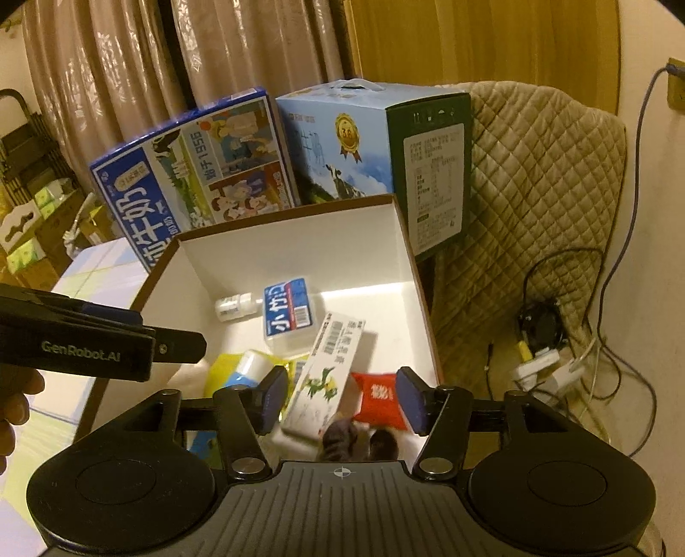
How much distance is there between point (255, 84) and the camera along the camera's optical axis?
1.050m

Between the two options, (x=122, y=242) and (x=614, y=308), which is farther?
(x=122, y=242)

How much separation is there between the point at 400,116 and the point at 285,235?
0.536 ft

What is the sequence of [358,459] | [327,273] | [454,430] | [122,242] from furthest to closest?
1. [122,242]
2. [327,273]
3. [358,459]
4. [454,430]

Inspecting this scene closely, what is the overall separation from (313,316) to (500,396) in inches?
17.64

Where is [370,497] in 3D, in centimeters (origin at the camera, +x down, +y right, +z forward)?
(3.6, 0.6, 5.0)

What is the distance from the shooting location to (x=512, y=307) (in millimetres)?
611

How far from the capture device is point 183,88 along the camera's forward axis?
1084 millimetres

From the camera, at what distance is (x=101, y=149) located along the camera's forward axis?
1.224m

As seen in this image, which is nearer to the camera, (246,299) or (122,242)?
(246,299)

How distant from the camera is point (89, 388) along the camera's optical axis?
33.5 cm

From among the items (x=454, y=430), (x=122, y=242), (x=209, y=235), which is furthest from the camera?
(x=122, y=242)

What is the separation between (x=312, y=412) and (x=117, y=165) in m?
0.410

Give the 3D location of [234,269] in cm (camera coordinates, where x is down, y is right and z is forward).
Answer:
(-3.3, -12.1, 35.7)

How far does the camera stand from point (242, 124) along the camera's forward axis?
374 millimetres

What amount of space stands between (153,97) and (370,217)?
1396 millimetres

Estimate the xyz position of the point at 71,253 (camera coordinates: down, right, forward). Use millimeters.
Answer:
(-174, -1052, 929)

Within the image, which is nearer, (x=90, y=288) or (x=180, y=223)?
(x=180, y=223)

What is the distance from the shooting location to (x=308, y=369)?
276 millimetres

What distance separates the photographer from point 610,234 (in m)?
0.459

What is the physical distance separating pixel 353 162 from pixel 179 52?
130.7 centimetres

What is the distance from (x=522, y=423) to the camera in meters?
0.068

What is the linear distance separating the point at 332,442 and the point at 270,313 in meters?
0.156
